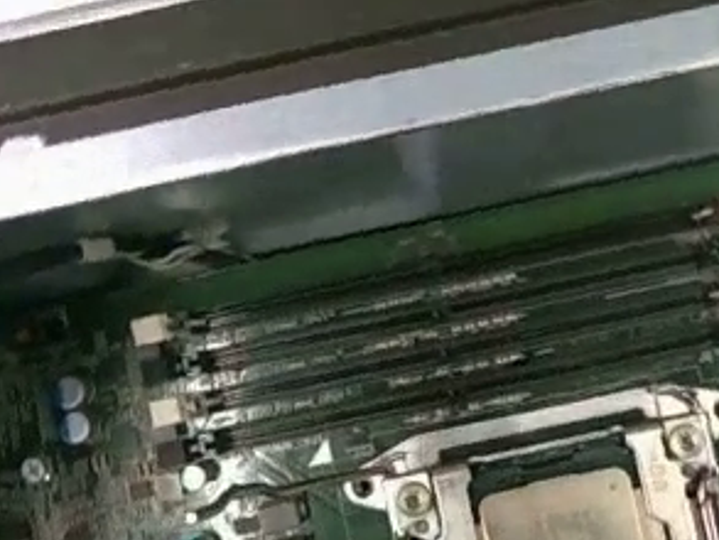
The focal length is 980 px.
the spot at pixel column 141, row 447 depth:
255 mm
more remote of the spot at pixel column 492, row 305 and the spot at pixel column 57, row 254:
the spot at pixel column 492, row 305
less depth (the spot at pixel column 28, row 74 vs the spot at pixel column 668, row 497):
the spot at pixel column 28, row 74
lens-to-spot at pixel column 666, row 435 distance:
237 mm
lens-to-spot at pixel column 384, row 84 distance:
104 mm
